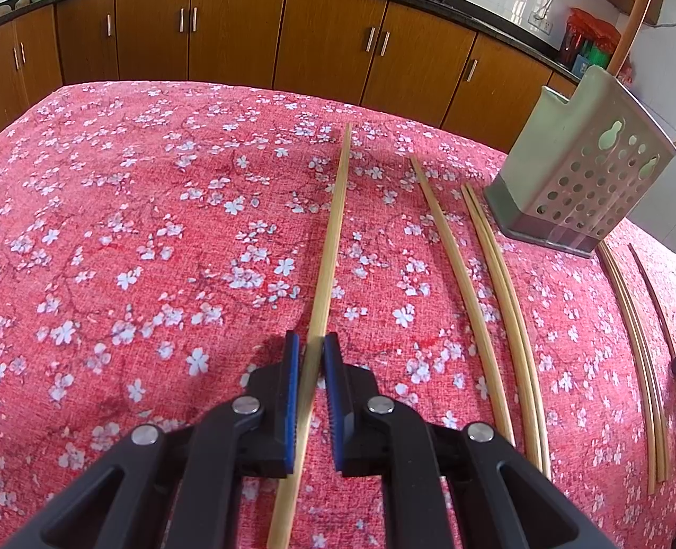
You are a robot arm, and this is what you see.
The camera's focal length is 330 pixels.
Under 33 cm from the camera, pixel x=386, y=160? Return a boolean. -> true
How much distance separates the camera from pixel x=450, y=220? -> 21.5 cm
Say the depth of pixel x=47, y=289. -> 11.0 cm
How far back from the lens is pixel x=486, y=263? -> 19.7 cm
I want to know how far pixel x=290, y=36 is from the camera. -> 102.7 cm
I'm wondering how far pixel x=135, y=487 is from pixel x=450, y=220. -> 22.1 cm
